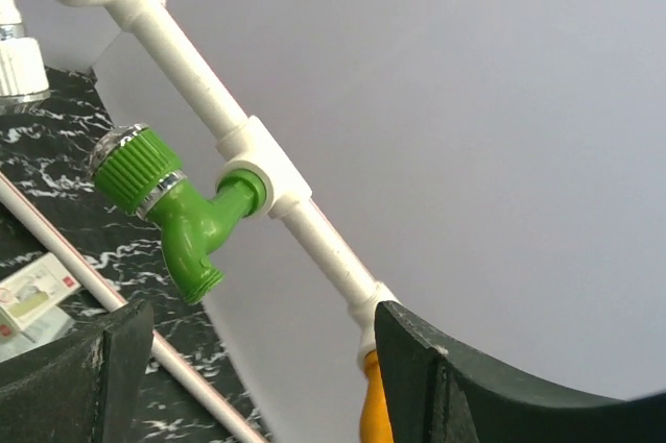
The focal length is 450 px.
Placing a thin print of this photo face down on a lightbox and looking down through the paper, which side would the ribbed green knob appear on: left or right?
right
After setting the jaws for the ribbed green knob and then reaching for the small box at 19,299, is the jaw gap too wide or too narrow?
too narrow
If this photo were placed immediately to the left of another photo, would the ribbed green knob be closer to the join than to this photo's outer edge?
no
